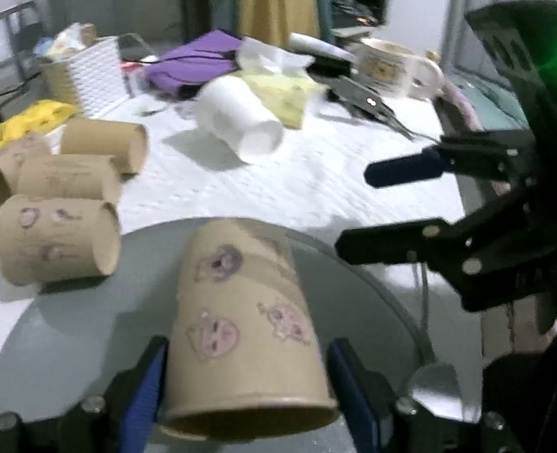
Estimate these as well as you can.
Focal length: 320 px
depth of point (116,104)
Measure in cm. No need to be exact.
=> ~43 cm.
Quick one: depth of the brown paper cup at (244,328), in cm? No need to be exact.
=> ~9 cm.
How much distance lies between the grey round mat at (85,343) and the brown paper cup at (244,328), point to point, in cm? No need to be exact.
=> ~15 cm.
